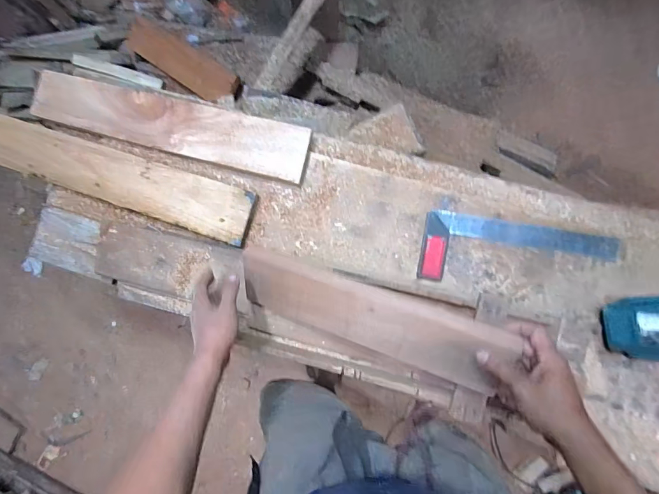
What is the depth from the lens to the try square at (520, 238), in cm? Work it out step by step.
Edge pixels: (423, 231), (615, 261)
True span across the view ≈ 33.0 cm
Span in pixels = sqrt((615 - 423)^2 + (261 - 231)^2) = 194 px
Focal length ≈ 400 px
Distance from the camera = focal length * true span / span in pixels = 400 * 33.0 / 194 = 68.0 cm
